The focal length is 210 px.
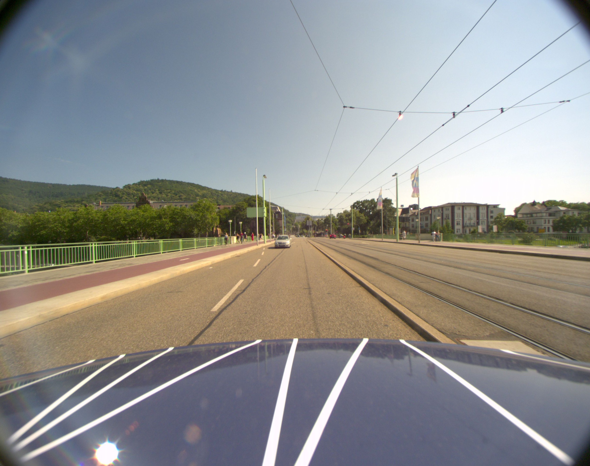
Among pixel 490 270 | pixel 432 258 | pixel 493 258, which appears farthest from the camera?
pixel 493 258

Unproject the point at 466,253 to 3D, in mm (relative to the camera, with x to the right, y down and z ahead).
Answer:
(12948, 1382, 15783)

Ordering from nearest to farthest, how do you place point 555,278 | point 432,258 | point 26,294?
1. point 26,294
2. point 555,278
3. point 432,258

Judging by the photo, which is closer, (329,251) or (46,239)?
(329,251)

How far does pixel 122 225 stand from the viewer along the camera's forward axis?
69.0m

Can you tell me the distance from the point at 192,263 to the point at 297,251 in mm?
9347

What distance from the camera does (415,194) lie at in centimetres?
2637

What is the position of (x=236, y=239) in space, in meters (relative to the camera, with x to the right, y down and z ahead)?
(-9.83, 0.70, 34.32)

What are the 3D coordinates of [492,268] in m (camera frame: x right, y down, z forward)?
(8.00, 1.34, 8.44)

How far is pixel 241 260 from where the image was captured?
13824 mm

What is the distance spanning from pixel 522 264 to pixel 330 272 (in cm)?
984

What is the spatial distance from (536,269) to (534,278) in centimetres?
362

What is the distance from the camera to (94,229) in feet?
230

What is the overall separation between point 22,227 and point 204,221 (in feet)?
189

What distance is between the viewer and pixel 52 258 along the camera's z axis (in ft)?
27.7

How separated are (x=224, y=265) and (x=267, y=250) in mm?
9345

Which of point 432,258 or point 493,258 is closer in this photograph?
point 432,258

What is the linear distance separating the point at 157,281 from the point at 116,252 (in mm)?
6753

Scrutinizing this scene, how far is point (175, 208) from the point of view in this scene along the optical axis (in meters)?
73.1

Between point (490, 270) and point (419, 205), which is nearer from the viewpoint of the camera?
point (490, 270)

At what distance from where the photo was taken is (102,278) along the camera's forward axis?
7507 millimetres

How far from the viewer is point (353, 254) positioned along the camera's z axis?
15062 mm

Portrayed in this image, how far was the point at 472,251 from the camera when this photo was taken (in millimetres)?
17614
